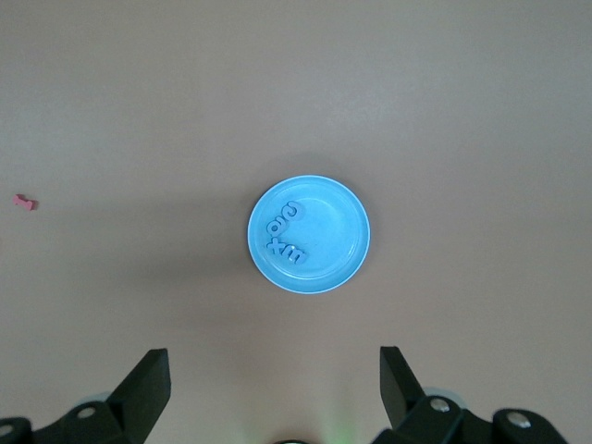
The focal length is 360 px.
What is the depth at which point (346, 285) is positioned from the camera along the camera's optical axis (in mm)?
622

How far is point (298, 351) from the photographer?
0.648 meters

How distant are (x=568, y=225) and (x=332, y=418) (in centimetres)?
54.4

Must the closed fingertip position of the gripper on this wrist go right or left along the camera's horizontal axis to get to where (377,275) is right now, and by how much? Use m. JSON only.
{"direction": "right", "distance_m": 0.148}

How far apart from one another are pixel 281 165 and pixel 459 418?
508 mm

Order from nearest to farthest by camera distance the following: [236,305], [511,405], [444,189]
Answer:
[444,189] → [236,305] → [511,405]

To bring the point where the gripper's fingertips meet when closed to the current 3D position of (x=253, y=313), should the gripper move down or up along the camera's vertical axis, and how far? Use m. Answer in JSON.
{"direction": "down", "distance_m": 0.098}

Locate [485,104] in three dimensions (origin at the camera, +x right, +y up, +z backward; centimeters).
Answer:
(29.5, 18.8, -56.0)

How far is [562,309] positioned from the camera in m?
0.632

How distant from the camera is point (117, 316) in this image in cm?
63.2

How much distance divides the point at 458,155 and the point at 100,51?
583 millimetres

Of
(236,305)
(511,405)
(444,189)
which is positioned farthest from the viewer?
(511,405)

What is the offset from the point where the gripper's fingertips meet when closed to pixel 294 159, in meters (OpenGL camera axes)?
(0.005, 0.163, -0.414)

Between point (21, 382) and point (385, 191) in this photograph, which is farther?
point (21, 382)

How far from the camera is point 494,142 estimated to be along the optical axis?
57.2cm

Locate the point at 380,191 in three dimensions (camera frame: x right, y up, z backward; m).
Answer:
(0.136, 0.052, -0.589)

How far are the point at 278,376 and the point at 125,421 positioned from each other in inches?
23.10

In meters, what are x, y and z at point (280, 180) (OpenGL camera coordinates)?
(-0.028, 0.070, -0.585)

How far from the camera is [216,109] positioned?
0.560 m

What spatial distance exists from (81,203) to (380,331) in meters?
0.557

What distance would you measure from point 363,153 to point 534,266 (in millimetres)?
359

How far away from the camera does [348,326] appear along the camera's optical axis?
0.638 metres

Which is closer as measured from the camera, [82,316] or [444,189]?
[444,189]

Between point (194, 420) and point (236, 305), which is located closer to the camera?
point (236, 305)

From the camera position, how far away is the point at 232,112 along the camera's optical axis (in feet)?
1.842

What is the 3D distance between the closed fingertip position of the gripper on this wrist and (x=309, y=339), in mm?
503

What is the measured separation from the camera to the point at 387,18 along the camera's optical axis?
53.4 cm
